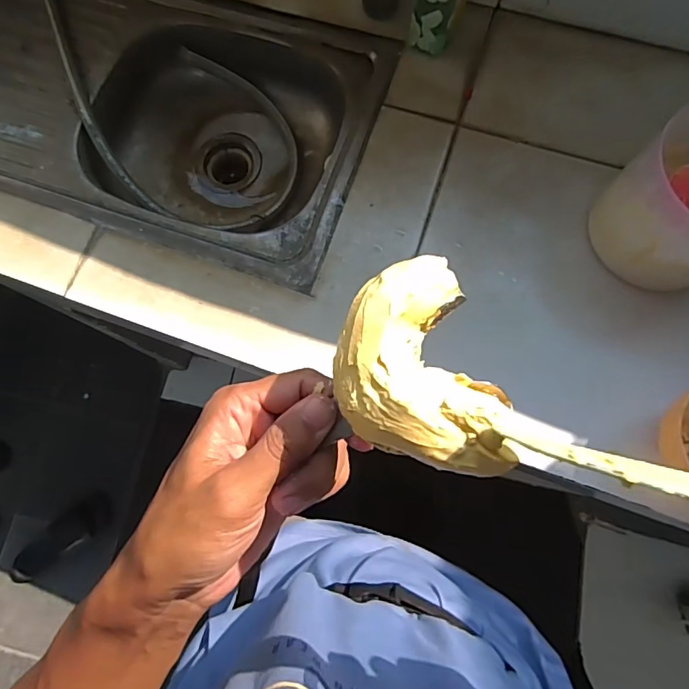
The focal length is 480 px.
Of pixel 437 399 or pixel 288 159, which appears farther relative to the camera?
pixel 288 159

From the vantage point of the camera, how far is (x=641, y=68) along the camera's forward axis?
2.189 ft

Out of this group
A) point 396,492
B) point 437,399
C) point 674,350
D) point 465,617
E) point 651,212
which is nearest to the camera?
point 437,399

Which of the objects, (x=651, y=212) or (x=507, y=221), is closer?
(x=651, y=212)

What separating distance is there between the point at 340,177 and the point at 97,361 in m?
1.061

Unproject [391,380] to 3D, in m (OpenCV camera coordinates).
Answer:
(0.015, 0.011, 0.168)

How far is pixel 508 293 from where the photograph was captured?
1.997 ft

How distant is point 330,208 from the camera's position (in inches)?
24.20

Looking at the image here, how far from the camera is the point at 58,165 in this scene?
23.91 inches

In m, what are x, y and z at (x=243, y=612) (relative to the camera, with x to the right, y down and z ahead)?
(-0.083, 0.212, 0.407)

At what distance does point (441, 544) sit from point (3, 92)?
2.918 ft

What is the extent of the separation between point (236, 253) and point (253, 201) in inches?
7.40

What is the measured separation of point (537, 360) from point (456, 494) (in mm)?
210

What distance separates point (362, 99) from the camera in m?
0.651

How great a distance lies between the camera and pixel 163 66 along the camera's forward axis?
691mm

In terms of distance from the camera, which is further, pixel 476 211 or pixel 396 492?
pixel 396 492

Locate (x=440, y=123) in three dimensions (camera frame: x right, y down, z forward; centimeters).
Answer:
(12.9, -30.4, 64.2)

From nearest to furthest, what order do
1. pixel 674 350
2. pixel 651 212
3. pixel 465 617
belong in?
pixel 465 617 → pixel 651 212 → pixel 674 350

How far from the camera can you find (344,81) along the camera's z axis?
0.662 metres

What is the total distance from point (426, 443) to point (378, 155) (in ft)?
1.806

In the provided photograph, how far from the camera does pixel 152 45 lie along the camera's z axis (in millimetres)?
673

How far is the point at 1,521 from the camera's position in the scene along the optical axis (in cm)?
130.0

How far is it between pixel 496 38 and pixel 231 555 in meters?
0.749
